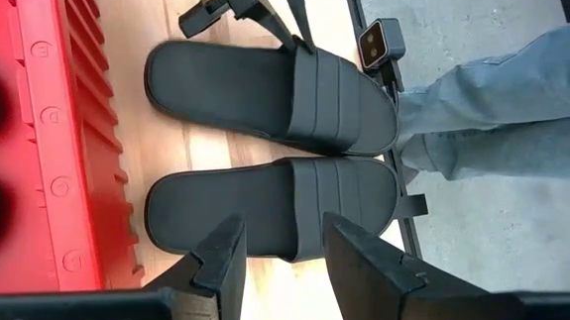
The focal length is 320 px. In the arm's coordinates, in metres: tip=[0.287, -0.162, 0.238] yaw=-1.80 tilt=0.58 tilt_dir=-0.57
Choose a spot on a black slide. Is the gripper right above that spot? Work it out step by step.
Black slide: at (280, 193)
Going straight down, the gripper lands at: (218, 227)
Offset right in the image ≈ 0.059 m
Offset up in the image ≈ 0.033 m
Image right, in the arm's axes = (cos(yaw), sin(yaw)) = (cos(-1.80), sin(-1.80)) = (-0.227, -0.974)
Image up, in the arm's axes = (-sin(yaw), cos(yaw)) = (0.974, -0.227)
Move = offset right × image right + offset up × image up = 0.059 × (-0.227, -0.974) + 0.033 × (0.974, -0.227) = (0.019, -0.065) m
New position = tip + move = (0.287, -0.162) + (0.019, -0.065) = (0.306, -0.227) m
Length of the move = √(0.019² + (-0.065)²) = 0.068 m
Lined up (within 0.02 m)? 0.068 ≥ 0.02, so no
